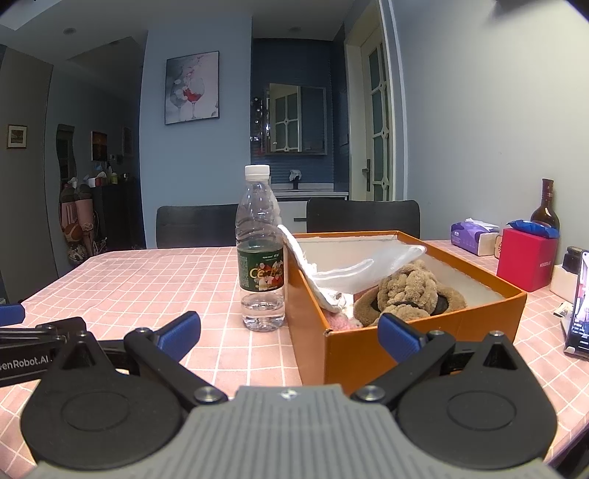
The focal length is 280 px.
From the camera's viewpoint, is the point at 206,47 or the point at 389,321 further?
the point at 206,47

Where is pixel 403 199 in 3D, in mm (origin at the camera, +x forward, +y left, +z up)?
(1284, -556, 250)

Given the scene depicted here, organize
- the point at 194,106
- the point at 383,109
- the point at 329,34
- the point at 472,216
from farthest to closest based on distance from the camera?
1. the point at 329,34
2. the point at 194,106
3. the point at 383,109
4. the point at 472,216

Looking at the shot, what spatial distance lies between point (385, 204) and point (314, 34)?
83.69 inches

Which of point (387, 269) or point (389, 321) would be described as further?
point (387, 269)

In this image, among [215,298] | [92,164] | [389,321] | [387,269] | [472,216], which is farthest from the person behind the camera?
[92,164]

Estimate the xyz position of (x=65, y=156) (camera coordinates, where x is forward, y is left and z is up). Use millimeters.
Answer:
(2043, 2352, 965)

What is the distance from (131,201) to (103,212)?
0.590 m

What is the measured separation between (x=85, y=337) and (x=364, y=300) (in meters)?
0.289

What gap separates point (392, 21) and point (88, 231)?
3113mm

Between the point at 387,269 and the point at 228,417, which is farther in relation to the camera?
the point at 387,269

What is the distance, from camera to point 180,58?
163.8 cm

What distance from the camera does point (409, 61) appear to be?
1009mm

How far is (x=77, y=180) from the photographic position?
91.65 inches

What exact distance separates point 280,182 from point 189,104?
1.104 metres

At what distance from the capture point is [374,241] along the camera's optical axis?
455mm

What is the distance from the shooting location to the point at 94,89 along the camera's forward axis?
2.268 metres

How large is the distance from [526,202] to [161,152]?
2178 mm

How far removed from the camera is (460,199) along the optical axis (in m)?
0.862

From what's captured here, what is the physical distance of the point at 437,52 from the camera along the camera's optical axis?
30.97 inches

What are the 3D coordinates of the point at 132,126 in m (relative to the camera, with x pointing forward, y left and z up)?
(3.414, 2.417, 1.862)

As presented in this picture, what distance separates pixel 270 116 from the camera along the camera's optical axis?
2.332 metres

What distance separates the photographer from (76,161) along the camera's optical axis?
2.245m
